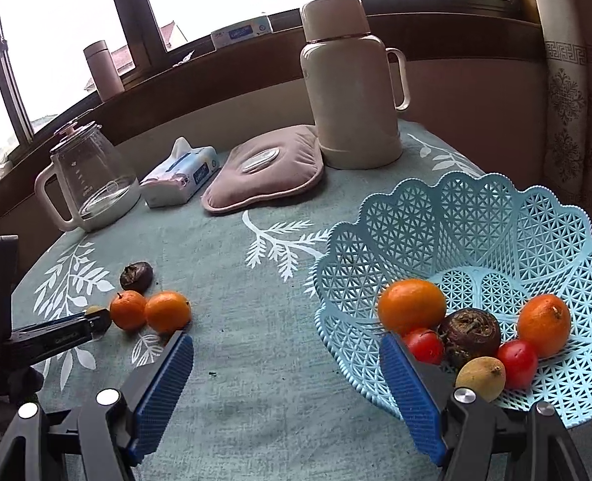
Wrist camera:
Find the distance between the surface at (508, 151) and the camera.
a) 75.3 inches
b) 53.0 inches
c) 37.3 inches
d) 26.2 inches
d
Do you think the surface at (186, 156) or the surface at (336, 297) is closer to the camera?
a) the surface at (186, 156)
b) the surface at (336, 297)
b
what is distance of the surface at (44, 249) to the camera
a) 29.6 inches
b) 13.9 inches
a
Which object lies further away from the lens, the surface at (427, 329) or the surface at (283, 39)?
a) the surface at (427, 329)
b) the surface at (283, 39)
b
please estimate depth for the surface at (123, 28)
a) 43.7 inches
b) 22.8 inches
b
